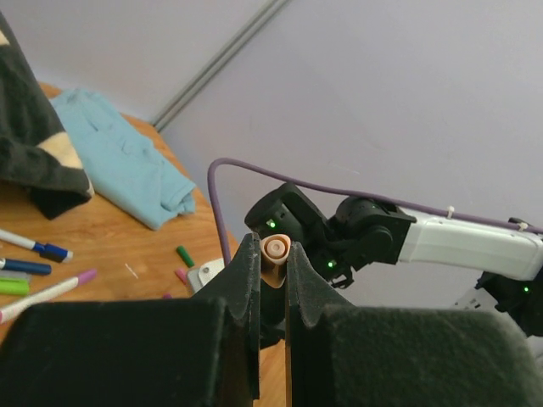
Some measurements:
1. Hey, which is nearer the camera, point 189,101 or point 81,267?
It looks like point 81,267 is nearer.
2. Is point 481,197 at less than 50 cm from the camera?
No.
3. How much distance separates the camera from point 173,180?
I'd say 68.3 cm.
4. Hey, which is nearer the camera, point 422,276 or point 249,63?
Point 422,276 is closest.
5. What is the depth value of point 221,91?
About 89.9 cm.
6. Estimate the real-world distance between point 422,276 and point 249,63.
Roughly 68.9 cm.
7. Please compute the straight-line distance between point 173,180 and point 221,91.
~34.2 cm
